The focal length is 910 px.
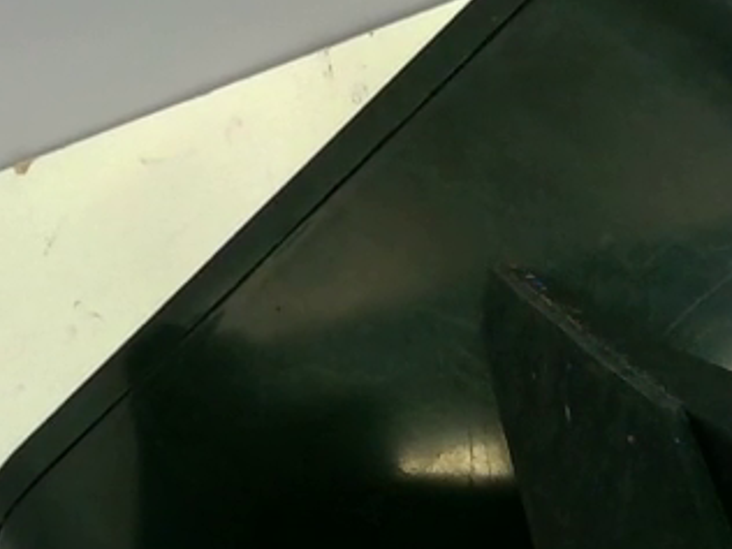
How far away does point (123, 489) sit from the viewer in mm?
171

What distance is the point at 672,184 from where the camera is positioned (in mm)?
155

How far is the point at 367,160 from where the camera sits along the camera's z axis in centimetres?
17.1

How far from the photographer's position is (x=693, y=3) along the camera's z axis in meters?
0.163

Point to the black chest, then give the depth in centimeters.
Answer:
[552, 151], 16.1 centimeters

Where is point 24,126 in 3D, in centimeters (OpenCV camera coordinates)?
(-14.4, -6.2, 36.5)

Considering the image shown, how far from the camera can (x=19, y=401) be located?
1.234 feet

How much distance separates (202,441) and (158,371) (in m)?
0.016

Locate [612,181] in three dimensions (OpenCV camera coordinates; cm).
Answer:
(4.1, -1.6, 15.8)

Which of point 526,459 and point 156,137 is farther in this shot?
point 156,137

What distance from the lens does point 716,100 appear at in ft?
0.512

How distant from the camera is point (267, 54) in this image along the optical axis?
361mm

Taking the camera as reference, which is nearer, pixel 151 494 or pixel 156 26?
pixel 151 494

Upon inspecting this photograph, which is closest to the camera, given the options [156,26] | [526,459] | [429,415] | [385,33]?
[526,459]

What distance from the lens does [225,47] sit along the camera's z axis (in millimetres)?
348

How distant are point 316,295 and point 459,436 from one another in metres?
0.035

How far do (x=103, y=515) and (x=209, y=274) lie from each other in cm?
5.0

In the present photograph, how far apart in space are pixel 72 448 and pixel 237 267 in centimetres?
4.8
